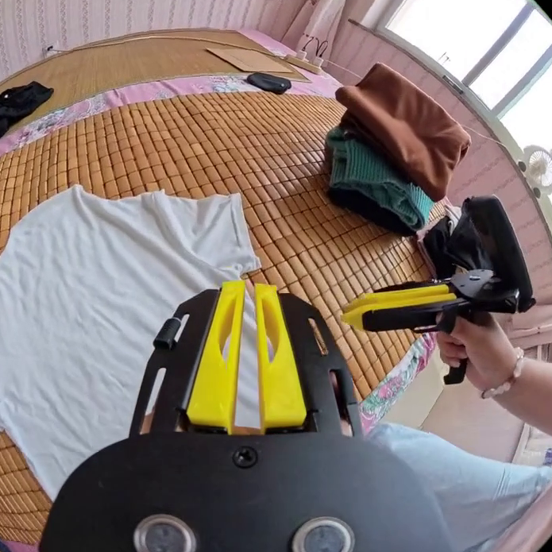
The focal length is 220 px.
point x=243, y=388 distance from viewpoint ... 11.8 in
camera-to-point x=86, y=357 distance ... 9.3 in
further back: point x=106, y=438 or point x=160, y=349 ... point x=106, y=438
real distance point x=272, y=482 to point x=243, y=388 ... 11.3 in
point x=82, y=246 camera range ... 11.3 in
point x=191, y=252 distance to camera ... 13.7 in
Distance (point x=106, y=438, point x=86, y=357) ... 4.9 in
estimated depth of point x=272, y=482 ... 1.5 in
